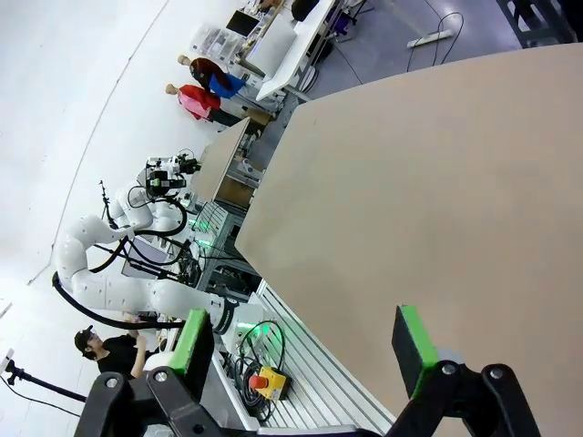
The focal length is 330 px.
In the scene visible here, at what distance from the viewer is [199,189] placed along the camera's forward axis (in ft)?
8.725

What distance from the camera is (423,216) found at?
49.4 cm

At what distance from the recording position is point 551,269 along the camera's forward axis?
0.287 metres

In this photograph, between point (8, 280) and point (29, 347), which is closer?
point (29, 347)

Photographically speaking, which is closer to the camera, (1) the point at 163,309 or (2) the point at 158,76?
(1) the point at 163,309

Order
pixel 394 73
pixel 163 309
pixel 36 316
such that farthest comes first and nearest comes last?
pixel 36 316, pixel 394 73, pixel 163 309

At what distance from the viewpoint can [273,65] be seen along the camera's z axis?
1865 mm

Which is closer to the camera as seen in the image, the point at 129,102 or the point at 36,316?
the point at 36,316

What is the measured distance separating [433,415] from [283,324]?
0.939 meters

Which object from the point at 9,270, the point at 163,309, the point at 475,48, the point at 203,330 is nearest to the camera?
the point at 203,330

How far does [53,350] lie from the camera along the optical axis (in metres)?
2.763

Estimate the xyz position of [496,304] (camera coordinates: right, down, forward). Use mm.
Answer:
(244, 96, 334)

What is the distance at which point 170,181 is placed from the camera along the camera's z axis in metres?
1.132

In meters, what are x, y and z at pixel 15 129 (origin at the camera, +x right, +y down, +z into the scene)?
(-4.234, -1.445, 3.618)

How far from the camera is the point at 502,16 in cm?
146.1

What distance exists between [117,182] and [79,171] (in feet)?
2.105

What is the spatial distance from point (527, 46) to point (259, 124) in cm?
456.3

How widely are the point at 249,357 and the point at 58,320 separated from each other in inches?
145.11

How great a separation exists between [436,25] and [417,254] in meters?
2.406

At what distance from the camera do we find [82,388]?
2540mm

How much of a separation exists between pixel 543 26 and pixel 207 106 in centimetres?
447.9

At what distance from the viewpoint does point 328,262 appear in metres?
0.672

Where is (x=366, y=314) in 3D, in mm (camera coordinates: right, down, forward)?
(122, 148, 520)
